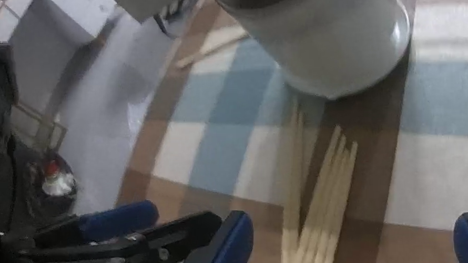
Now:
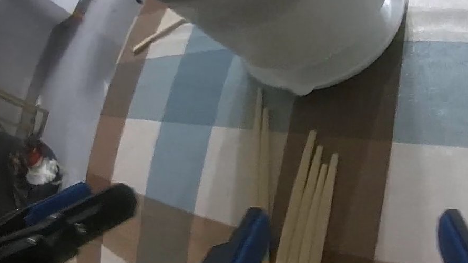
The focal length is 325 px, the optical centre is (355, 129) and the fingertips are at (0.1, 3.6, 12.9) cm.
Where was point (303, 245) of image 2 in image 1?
[328, 212]
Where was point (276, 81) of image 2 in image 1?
[311, 89]
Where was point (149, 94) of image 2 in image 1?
[194, 102]
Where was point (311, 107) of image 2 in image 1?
[337, 109]
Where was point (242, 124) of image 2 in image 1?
[280, 123]
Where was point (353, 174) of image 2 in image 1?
[368, 157]
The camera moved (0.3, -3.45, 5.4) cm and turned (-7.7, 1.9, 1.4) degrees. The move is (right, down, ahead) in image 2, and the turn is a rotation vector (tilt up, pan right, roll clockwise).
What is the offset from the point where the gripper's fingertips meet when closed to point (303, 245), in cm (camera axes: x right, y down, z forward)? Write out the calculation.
In image 1: (328, 212)
Lens distortion: small
Without the rotation = (328, 212) rotated by (7.7, -1.9, -1.4) degrees = (319, 168)
Disparity in y = 168 - 245 = -77 px
Pixels from centre = 168 - 129 = 39 px
Depth = (focal length · move down - pixels from centre · move ahead) / disparity = (325 · (-3.45) - 39 · 5.4) / (-77) = (-1121.25 - 210.6) / (-77) = -1331.85 / (-77) = 17.3 cm
Right of the camera ≈ -2.9 cm
Down from the camera ≈ 6.5 cm
Offset = (right, down, depth) - fingertips = (-2.9, 6.5, 17.3) - (0.1, 3.6, 12.9) = (-3.0, 2.9, 4.4) cm
Between the fingers? no
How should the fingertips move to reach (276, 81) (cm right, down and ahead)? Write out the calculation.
In image 1: (311, 89)
Lens distortion: small
Without the rotation = (311, 89) rotated by (7.7, -1.9, -1.4) degrees = (297, 45)
Disparity in y = 45 - 81 = -36 px
Pixels from centre = 45 - 129 = -84 px
Depth = (focal length · move down - pixels from centre · move ahead) / disparity = (325 · (-3.45) - (-84) · 5.4) / (-36) = (-1121.25 - (-453.6)) / (-36) = -667.65 / (-36) = 18.5 cm
Right of the camera = (x - centre x) · depth / focal length = (276 - 355) · 18.5 / 325 = -4.5 cm
Down from the camera = (y - centre y) · depth / focal length = (81 - 129) · 18.5 / 325 = -2.7 cm
Offset = (right, down, depth) - fingertips = (-4.5, -2.7, 18.5) - (0.1, 3.6, 12.9) = (-4.6, -6.3, 5.6) cm
Between the fingers? no
